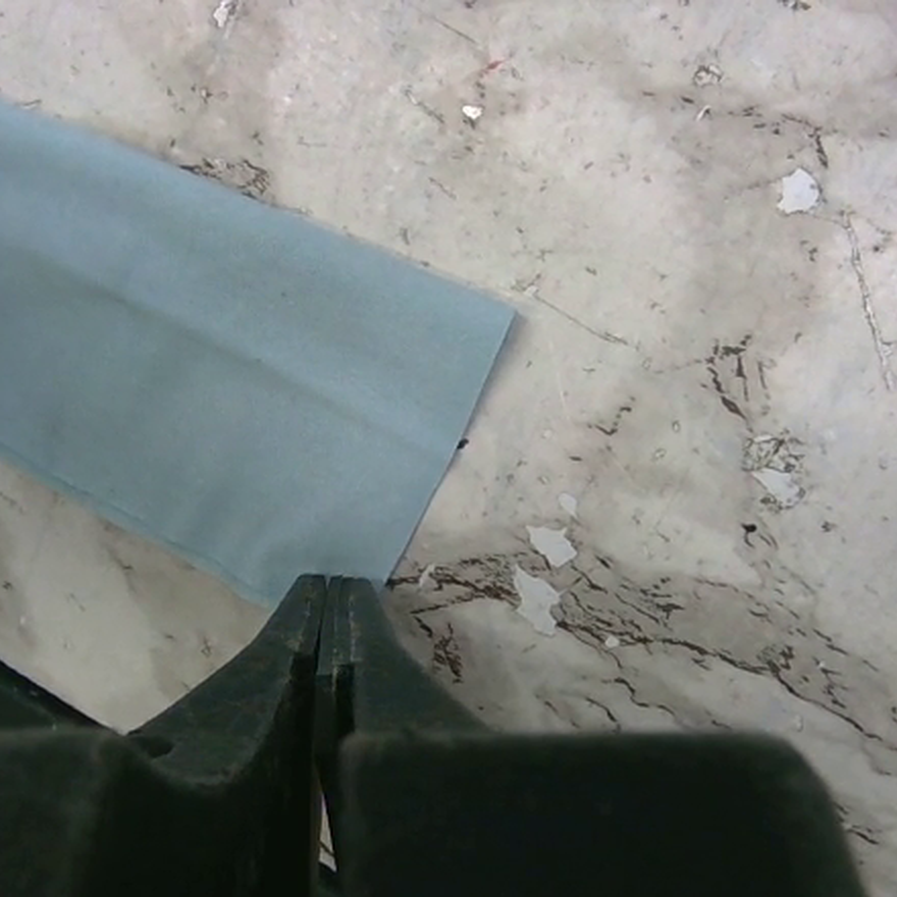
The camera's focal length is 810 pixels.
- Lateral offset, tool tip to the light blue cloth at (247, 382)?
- left by 0.015 metres
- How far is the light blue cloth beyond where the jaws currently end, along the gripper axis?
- 0.030 metres
